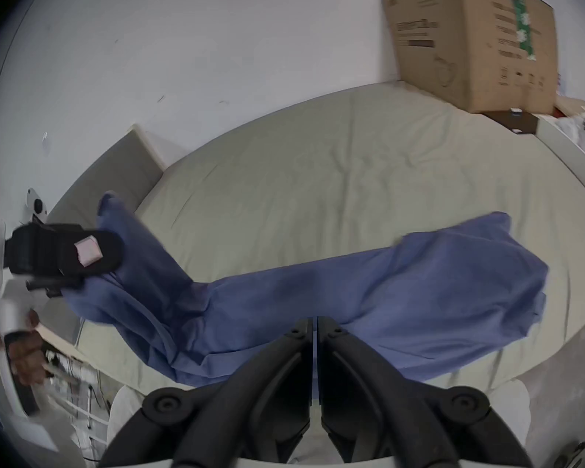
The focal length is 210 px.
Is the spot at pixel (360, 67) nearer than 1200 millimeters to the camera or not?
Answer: yes
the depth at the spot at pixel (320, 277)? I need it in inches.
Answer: 9.9 inches
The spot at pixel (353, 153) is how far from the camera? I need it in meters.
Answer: 0.427 meters
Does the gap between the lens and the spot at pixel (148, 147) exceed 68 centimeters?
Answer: yes
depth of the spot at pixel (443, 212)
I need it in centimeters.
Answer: 25.1 centimeters
